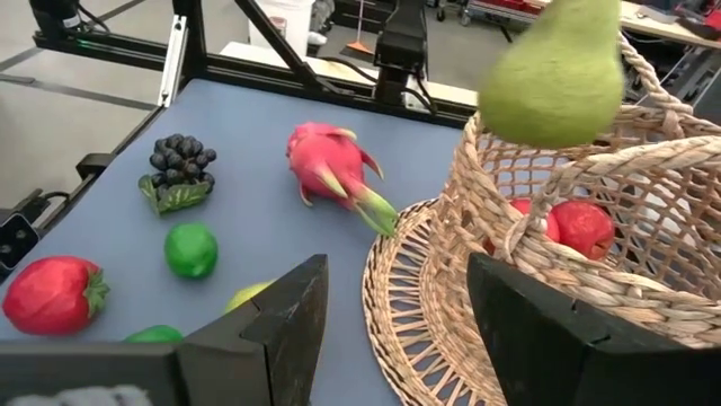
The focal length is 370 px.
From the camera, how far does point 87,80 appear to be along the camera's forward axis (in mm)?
2053

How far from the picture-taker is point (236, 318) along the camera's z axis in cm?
6.6

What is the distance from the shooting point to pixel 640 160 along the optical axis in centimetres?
13.9

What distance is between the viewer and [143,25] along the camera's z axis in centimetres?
267.4

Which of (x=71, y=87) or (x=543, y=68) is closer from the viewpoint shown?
(x=543, y=68)

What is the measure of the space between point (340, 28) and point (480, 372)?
3376mm

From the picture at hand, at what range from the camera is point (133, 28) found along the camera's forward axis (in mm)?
2606

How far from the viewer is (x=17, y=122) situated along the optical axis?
5.592ft

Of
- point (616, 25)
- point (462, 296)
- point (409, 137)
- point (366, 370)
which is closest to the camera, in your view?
point (616, 25)

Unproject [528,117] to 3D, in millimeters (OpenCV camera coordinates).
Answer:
(97, -50, 210)

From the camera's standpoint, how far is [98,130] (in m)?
1.766

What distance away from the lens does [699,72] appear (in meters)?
2.447

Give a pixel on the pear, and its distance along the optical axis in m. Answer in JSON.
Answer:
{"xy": [554, 73], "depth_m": 0.197}

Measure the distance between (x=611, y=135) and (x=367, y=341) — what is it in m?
0.338

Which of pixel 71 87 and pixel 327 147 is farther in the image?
pixel 71 87

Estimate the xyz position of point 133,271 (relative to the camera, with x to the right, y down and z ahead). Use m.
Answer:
(-0.234, 0.068, 0.371)

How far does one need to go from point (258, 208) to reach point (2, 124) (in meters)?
1.989

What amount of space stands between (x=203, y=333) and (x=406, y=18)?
24.73 inches
